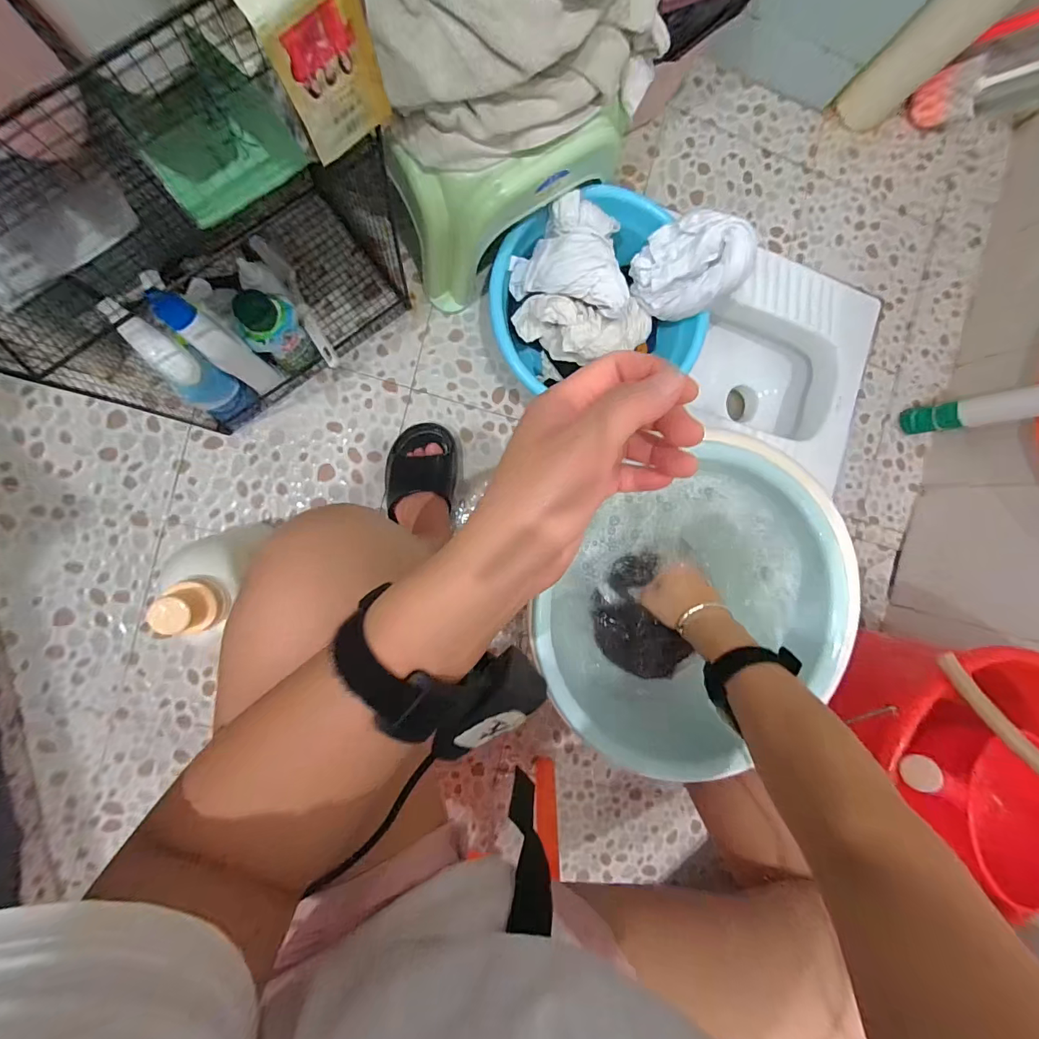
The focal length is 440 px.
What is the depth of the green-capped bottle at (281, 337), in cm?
62.0
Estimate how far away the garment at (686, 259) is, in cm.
61.8
